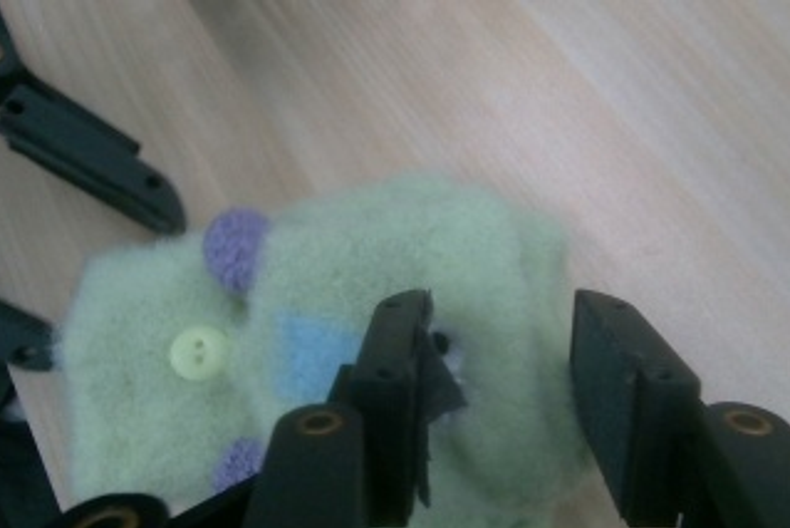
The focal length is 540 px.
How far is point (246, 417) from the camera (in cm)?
9.4
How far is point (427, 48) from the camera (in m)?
0.161
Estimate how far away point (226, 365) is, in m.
0.101
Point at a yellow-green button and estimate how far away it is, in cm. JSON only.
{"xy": [201, 343], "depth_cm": 10.9}
